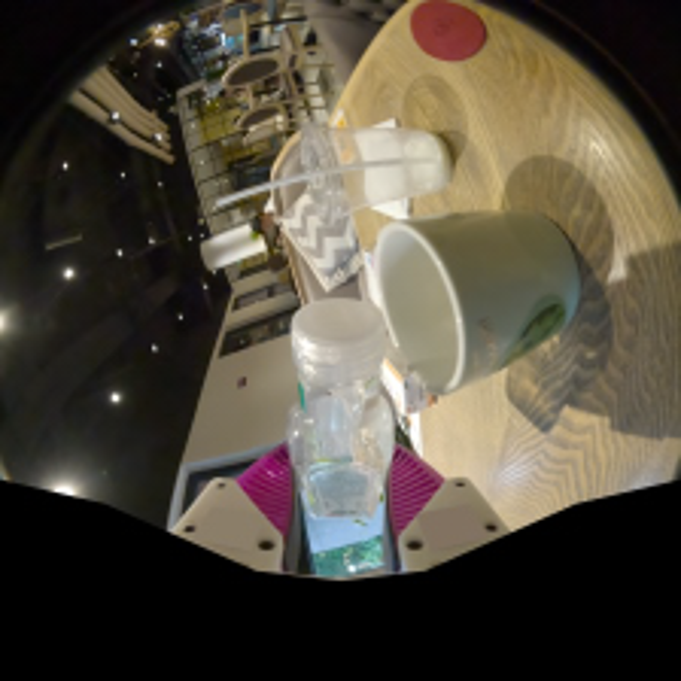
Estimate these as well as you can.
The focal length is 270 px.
point (290, 381) distance to camera: 9.0 feet
point (290, 384) depth value: 8.8 feet
greater camera distance (point (554, 272), point (287, 366)): point (287, 366)
deeper of point (123, 384) and point (348, 253): point (123, 384)
point (214, 439) depth estimate: 7.1 feet
